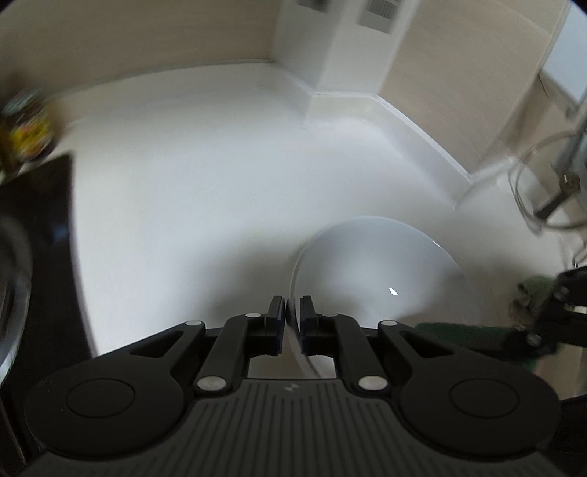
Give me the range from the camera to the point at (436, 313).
The depth is 19 cm.
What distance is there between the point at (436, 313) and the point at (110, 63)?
Roughly 45 cm in a straight line.
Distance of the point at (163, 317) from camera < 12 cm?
Nope
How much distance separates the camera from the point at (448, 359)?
Maybe 7 cm.
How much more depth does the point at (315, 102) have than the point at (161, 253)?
Approximately 13 cm.
